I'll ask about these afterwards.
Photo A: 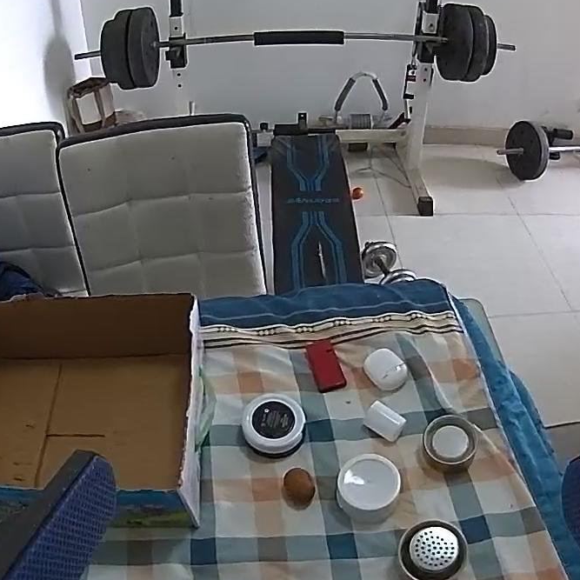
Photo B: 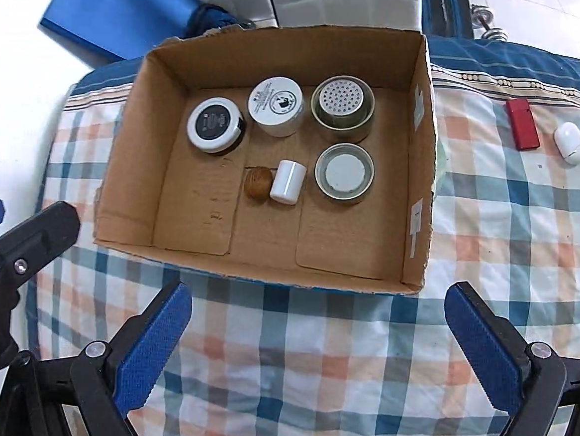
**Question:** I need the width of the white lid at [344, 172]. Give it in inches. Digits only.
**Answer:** 2.5

